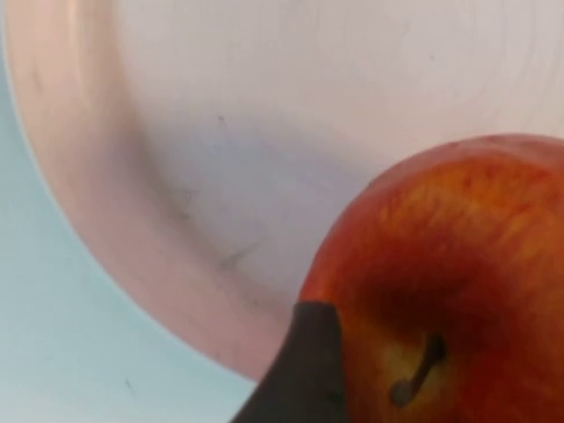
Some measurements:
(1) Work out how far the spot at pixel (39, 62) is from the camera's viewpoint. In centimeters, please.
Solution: 17.6
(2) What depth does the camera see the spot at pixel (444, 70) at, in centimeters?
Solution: 17.9
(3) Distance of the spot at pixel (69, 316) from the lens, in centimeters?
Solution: 19.4
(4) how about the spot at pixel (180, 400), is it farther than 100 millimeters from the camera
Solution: Yes.
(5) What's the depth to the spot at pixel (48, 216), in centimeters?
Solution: 19.0
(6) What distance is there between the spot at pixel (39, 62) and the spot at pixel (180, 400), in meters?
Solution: 0.097
